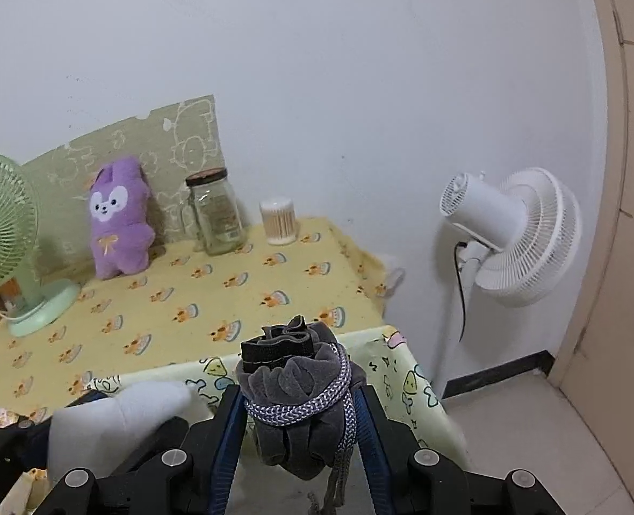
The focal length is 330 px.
Which is further off, the bunched grey drawstring pouch seen at (296, 400) or the surface at (70, 284)?
Answer: the surface at (70, 284)
Which of these two is further from the camera: the white fan seen at (511, 233), the surface at (556, 171)?
Answer: the surface at (556, 171)
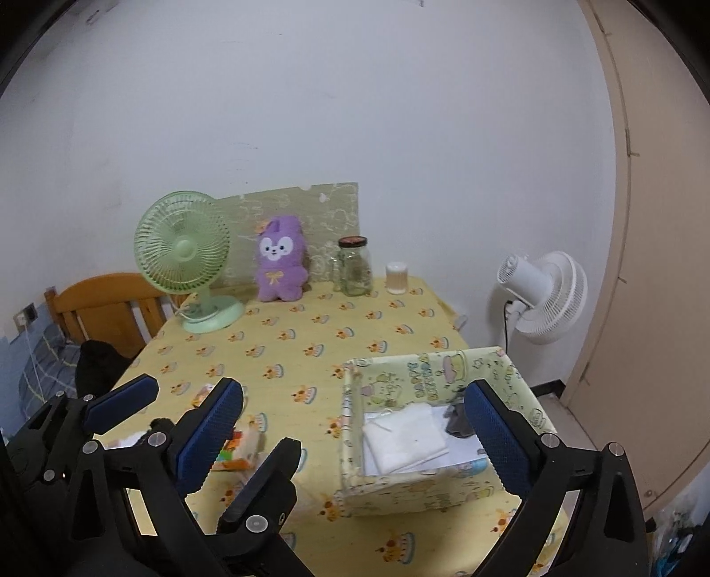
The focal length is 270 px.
Which is further off, the green desk fan seen at (184, 247) or the surface at (208, 514)?
Answer: the green desk fan seen at (184, 247)
Which of these two is further from the camera: the folded white cloth seen at (404, 436), the purple plush toy seen at (280, 260)?
Answer: the purple plush toy
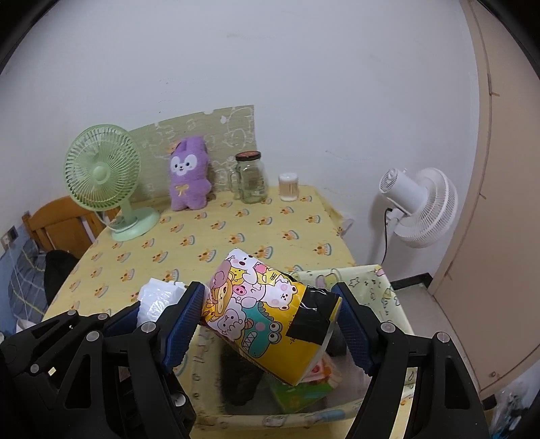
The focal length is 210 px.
Which is further off, the white fan seen at (420, 208) or the green desk fan seen at (103, 177)?
Answer: the white fan
Which of these two is further from the camera: the purple plush bunny seen at (187, 174), the surface at (387, 286)?
Answer: the purple plush bunny seen at (187, 174)
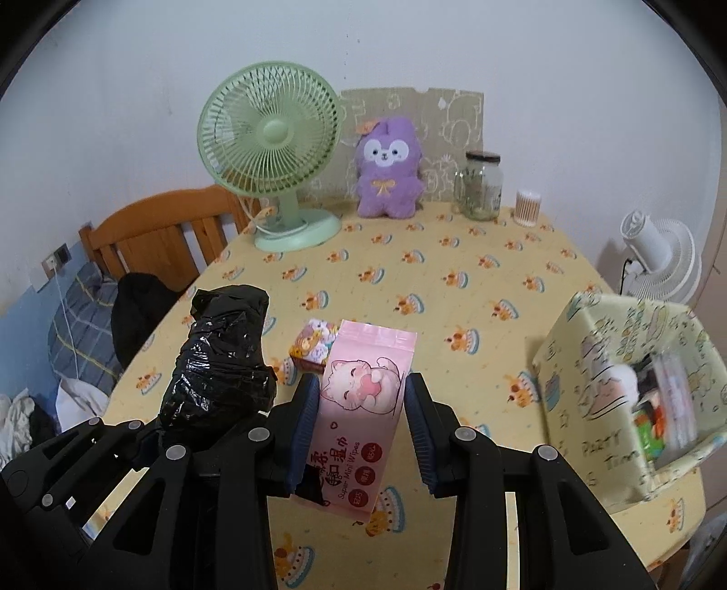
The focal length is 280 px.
Which is further off, the pink wipes pack seen at (364, 400) or the desk seen at (455, 272)?
Answer: the desk
Which of these two is further from the camera: the surface at (590, 420), the surface at (329, 503)?
Answer: the surface at (590, 420)
